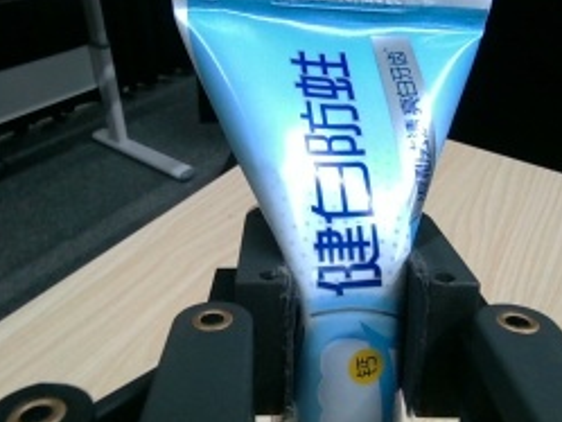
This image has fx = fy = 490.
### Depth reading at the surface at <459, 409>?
approximately 79 mm

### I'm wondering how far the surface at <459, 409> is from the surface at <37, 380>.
approximately 317 mm

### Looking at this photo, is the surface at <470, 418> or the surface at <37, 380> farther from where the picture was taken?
the surface at <37, 380>

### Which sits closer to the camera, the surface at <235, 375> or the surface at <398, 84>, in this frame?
the surface at <235, 375>

